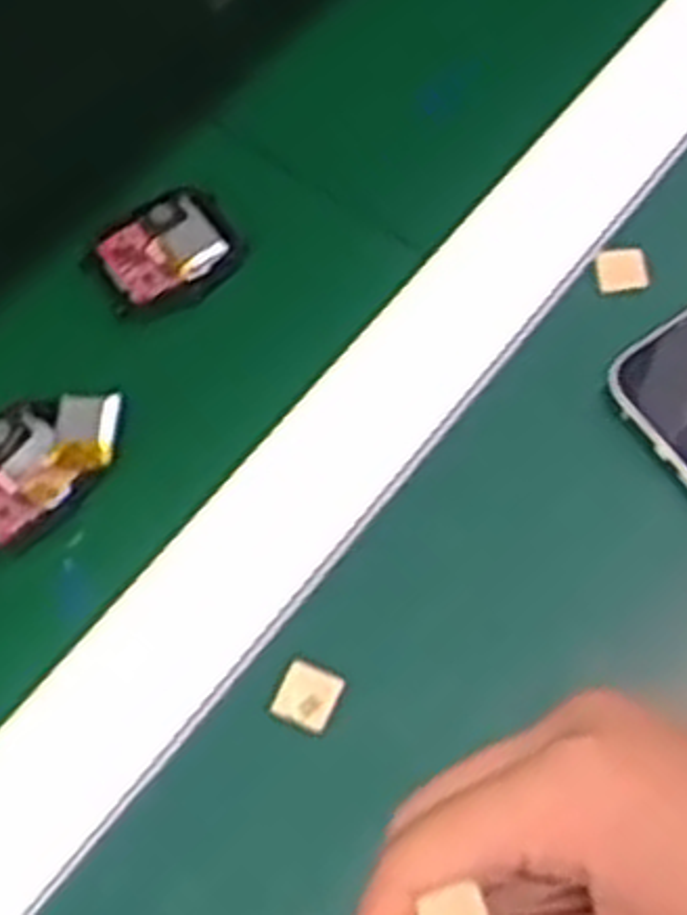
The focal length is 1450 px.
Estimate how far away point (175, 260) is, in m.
0.465
